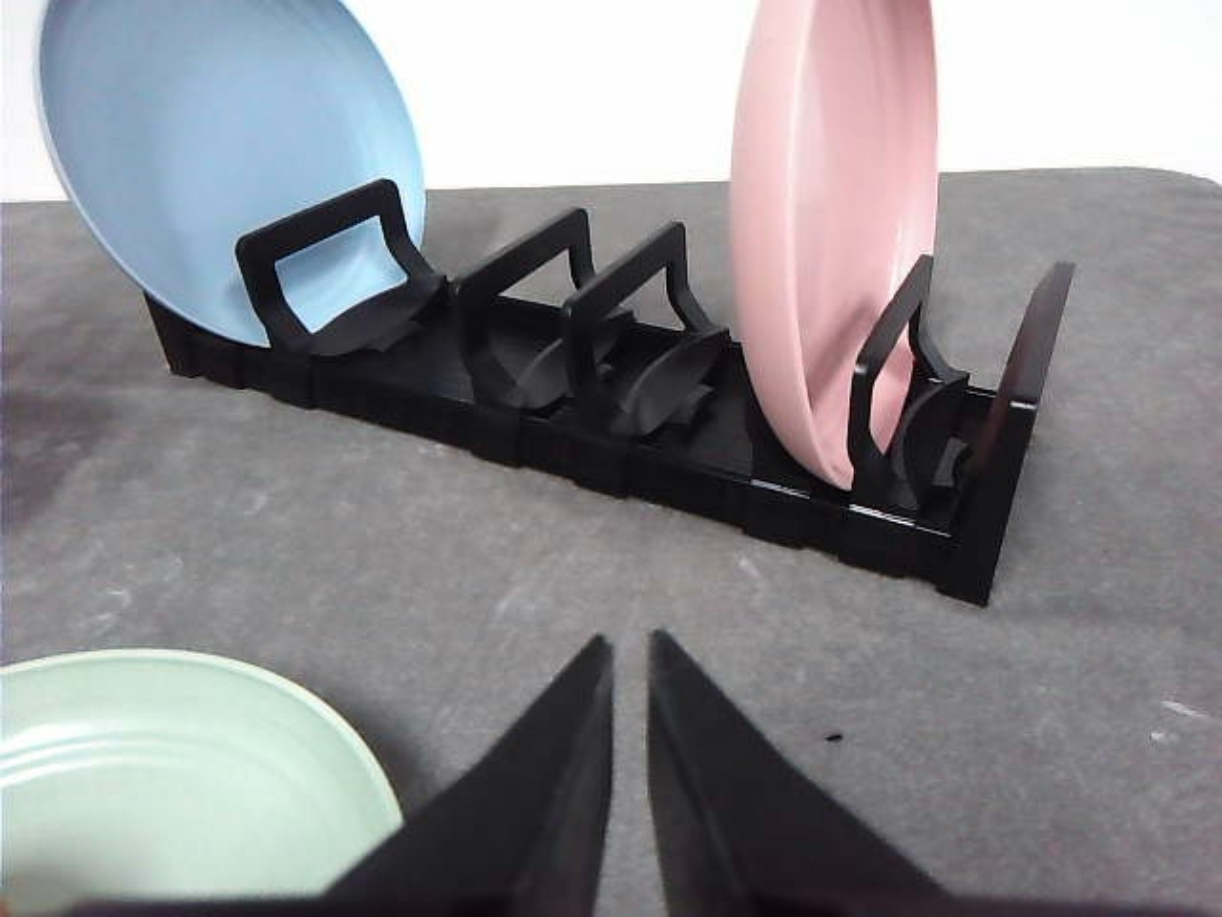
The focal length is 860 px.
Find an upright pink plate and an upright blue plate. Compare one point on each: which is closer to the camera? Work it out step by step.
Upright pink plate: pixel (829, 213), depth ~ 34.1 cm
Upright blue plate: pixel (212, 161), depth ~ 41.9 cm
Comparison: 34.1 < 41.9
Closer to the camera: upright pink plate
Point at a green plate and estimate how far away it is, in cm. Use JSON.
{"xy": [172, 774], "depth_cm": 23.7}
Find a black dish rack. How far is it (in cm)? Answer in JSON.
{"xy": [631, 404], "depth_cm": 35.4}
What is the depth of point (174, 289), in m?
0.39
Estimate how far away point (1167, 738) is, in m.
0.25
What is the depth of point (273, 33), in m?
0.44
